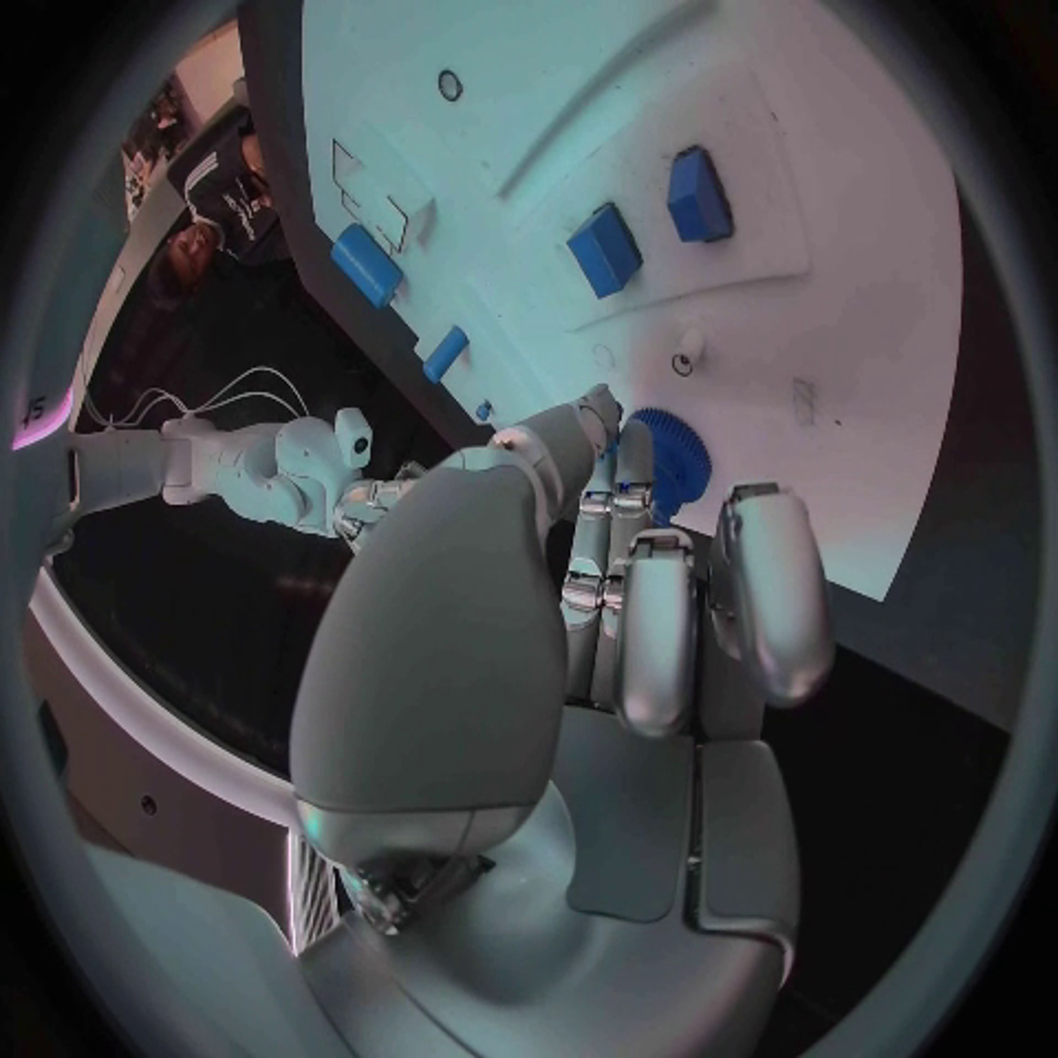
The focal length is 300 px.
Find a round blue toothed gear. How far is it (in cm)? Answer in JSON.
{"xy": [682, 461], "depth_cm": 15.2}
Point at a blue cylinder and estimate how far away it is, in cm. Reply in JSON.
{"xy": [358, 254], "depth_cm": 17.3}
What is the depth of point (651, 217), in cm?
7.3
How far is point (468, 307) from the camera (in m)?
0.190
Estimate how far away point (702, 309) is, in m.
0.093
